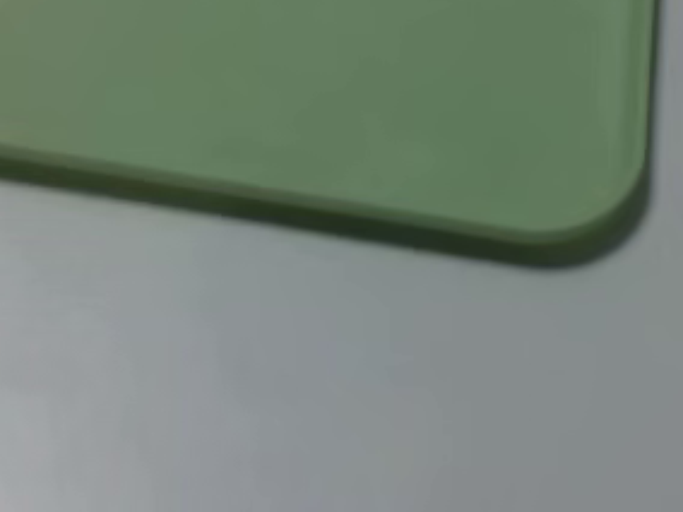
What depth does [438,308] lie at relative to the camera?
0.394 metres

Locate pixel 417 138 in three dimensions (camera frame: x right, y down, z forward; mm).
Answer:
(22, -34, 417)

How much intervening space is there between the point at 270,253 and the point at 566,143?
92mm

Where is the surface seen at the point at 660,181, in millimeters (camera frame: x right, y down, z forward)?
(92, -21, 417)

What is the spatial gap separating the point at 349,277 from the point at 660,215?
3.59 inches

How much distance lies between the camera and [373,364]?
385mm

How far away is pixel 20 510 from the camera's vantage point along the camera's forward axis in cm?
36.3

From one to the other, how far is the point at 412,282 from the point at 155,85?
9.5cm

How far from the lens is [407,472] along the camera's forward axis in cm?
37.1

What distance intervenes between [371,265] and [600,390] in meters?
0.070

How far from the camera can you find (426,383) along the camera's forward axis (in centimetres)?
38.3

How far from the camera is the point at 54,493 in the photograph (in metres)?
0.365

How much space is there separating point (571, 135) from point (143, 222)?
124 mm

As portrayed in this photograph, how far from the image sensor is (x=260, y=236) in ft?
1.319

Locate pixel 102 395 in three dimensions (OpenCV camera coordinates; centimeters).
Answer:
(-6.0, 3.5, 37.8)

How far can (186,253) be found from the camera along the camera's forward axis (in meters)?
0.398

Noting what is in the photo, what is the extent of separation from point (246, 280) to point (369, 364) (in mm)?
41

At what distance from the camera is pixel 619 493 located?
37.1 cm
